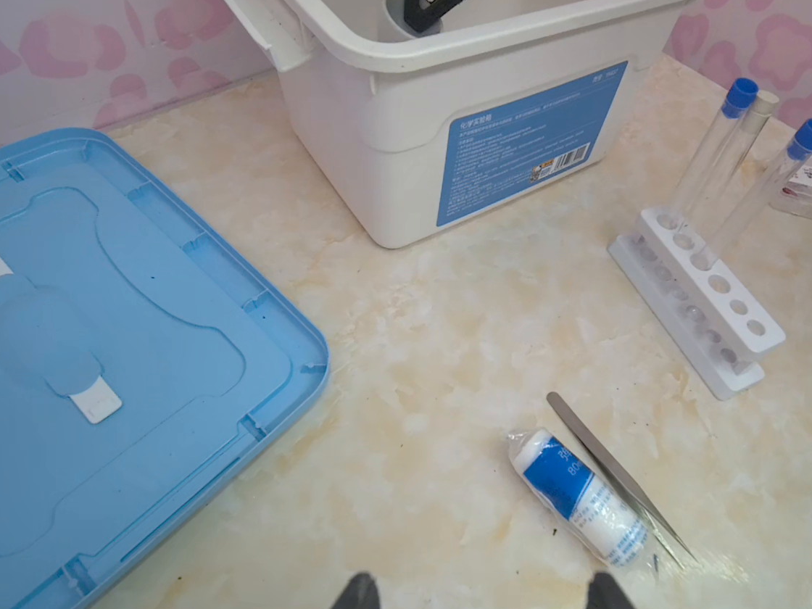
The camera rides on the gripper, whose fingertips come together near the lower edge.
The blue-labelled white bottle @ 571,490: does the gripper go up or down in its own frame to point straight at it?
down

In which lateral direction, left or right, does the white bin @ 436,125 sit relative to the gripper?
left

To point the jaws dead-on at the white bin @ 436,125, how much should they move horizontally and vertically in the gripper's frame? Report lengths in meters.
left by 0.023m, up by 0.051m

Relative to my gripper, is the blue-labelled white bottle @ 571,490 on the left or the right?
right

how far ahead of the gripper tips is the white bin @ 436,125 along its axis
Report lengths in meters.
approx. 0.279m

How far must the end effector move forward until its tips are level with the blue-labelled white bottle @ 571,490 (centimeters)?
approx. 15.4cm

